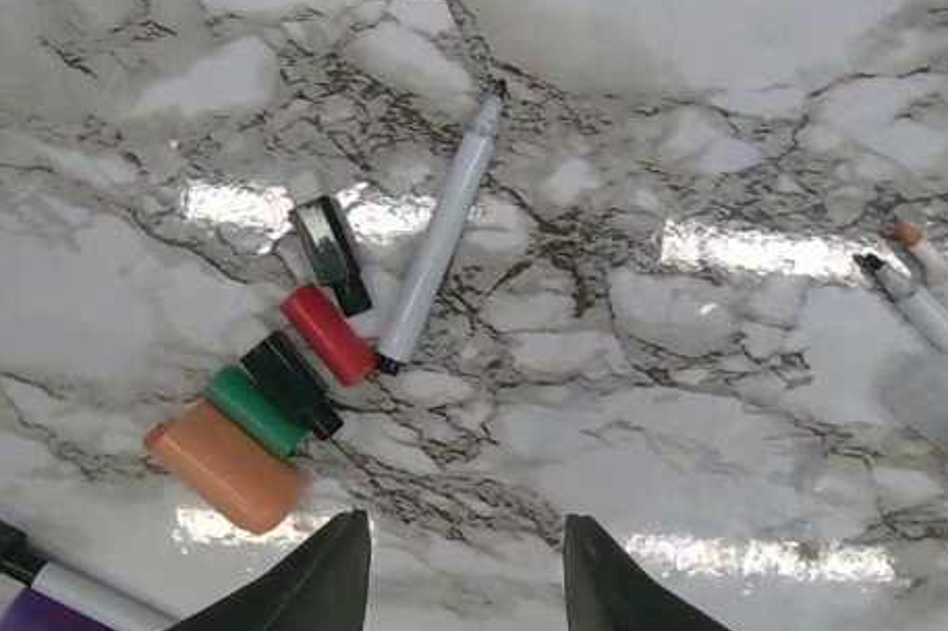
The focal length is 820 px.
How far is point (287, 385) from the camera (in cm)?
23.1
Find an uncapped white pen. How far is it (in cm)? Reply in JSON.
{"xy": [440, 233], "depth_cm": 23.1}
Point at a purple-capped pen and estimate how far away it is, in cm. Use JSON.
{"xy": [38, 629], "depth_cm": 24.1}
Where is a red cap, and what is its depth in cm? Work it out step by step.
Position in the image: (326, 333)
Edges: (292, 292), (364, 376)
Apparent size = sqrt((364 - 292)^2 + (376 - 292)^2) = 111 px
Actual size: about 3.1 cm
Distance = focal length * actual size / apparent size = 820 * 3.1 / 111 = 22.9 cm
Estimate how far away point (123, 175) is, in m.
0.229
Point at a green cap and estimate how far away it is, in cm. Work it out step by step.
Position in the image: (258, 412)
Edges: (216, 376), (297, 444)
Apparent size = sqrt((297 - 216)^2 + (444 - 376)^2) = 106 px
Actual size: about 3.0 cm
Distance = focal length * actual size / apparent size = 820 * 3.0 / 106 = 23.2 cm
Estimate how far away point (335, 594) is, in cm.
11.0
